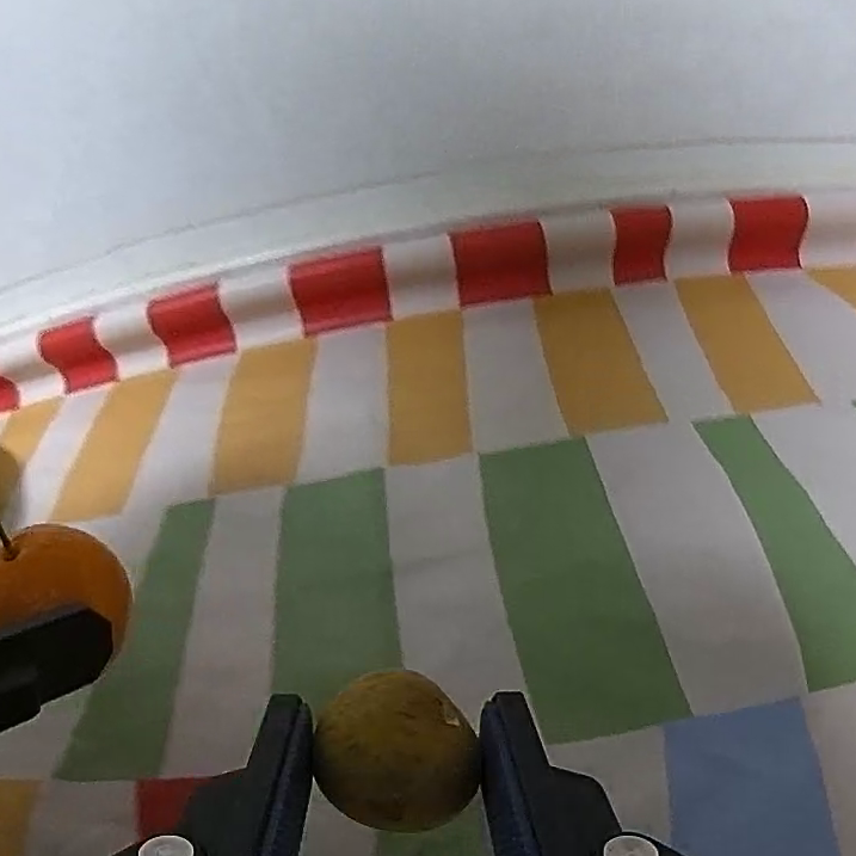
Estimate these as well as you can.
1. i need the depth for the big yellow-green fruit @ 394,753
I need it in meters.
0.108 m.
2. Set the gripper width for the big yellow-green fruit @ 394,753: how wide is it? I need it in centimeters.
2.7 cm.
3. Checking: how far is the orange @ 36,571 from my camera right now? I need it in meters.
0.146 m.
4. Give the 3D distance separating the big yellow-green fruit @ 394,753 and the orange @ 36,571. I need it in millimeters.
90 mm.
